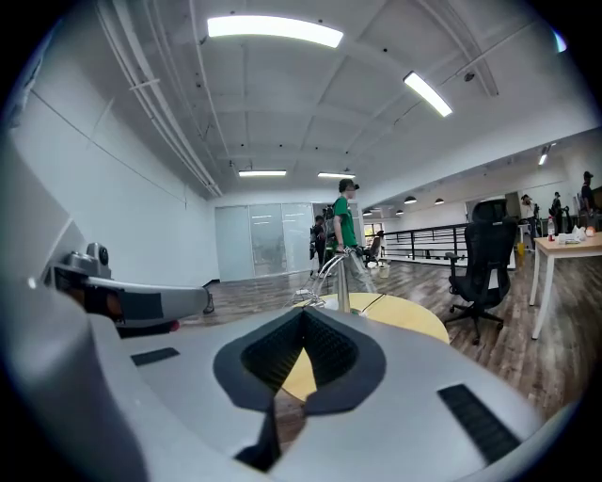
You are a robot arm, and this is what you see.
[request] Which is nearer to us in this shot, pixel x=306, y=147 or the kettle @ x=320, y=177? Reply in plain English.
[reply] I don't see the kettle anywhere in the frame.
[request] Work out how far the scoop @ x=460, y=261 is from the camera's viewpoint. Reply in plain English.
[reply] I don't see a scoop.
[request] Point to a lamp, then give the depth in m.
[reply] x=343, y=293, 0.44 m
